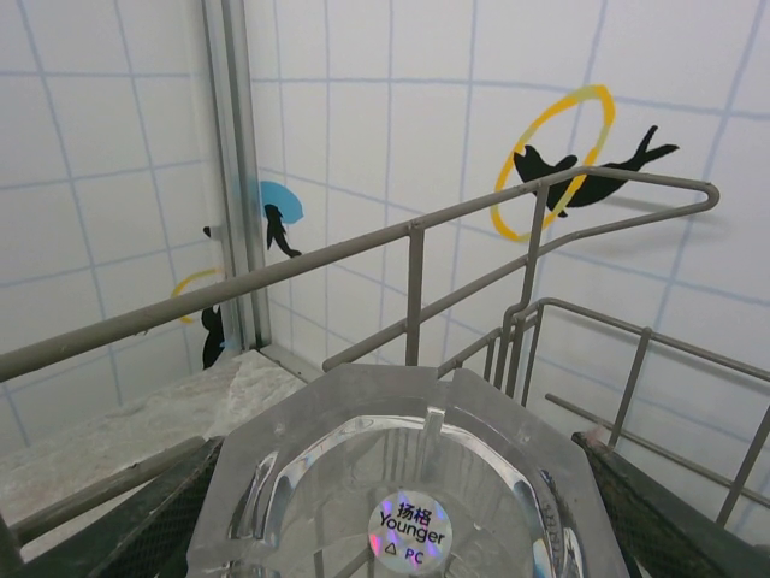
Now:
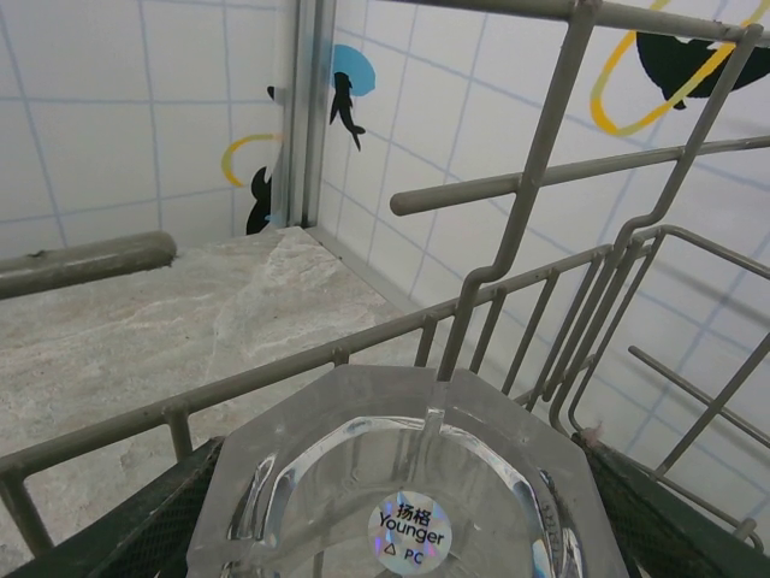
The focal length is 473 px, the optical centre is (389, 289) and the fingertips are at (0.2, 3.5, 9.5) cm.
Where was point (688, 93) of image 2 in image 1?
[566, 204]
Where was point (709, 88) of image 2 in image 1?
[581, 200]
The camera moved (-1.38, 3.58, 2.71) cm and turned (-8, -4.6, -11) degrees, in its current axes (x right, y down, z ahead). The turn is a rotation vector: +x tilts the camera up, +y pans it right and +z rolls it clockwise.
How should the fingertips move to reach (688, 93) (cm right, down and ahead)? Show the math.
Match in image 1: (566, 204)
Lens distortion: small
Corrected for the turn = (566, 204) rotated by (8, 4.6, 11) degrees = (638, 172)
Parallax in y = 172 − 93 = 79 px
Pixels from centre = 172 − 289 = -117 px
Depth = (focal length × move down − pixels from centre × move ahead) / parallax = (473 × 3.58 − (-117) × 2.71) / 79 = (1693.34 − (-317.07)) / 79 = 2010.41 / 79 = 25.4 cm
Right of the camera ≈ 16.3 cm
Down from the camera ≈ -10.7 cm
Offset = (right, down, depth) − fingertips = (16.3, -10.7, 25.4) − (0.2, 3.5, 9.5) = (16.1, -14.2, 15.9) cm
Is that point where the fingertips would close? no
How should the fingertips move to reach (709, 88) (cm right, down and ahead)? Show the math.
Match in image 1: (581, 200)
Lens distortion: small
Corrected for the turn = (581, 200) rotated by (8, 4.6, 11) degrees = (655, 170)
Parallax in y = 170 − 88 = 82 px
Pixels from centre = 170 − 289 = -119 px
Depth = (focal length × move down − pixels from centre × move ahead) / parallax = (473 × 3.58 − (-119) × 2.71) / 82 = (1693.34 − (-322.49)) / 82 = 2015.83 / 82 = 24.6 cm
Right of the camera ≈ 16.9 cm
Down from the camera ≈ -10.6 cm
Offset = (right, down, depth) − fingertips = (16.9, -10.6, 24.6) − (0.2, 3.5, 9.5) = (16.7, -14.1, 15.1) cm
Is that point where the fingertips would close? no
